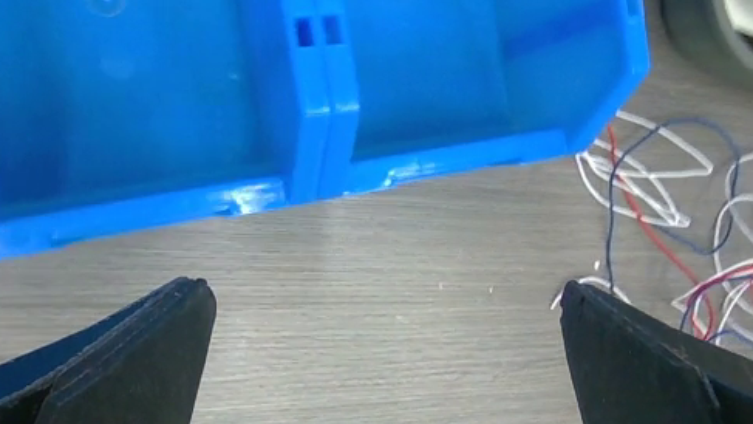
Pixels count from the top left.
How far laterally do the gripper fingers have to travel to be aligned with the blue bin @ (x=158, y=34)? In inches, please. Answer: Left by 4.6 inches
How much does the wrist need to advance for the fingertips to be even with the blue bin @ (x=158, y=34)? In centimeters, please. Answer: 18.5 centimeters
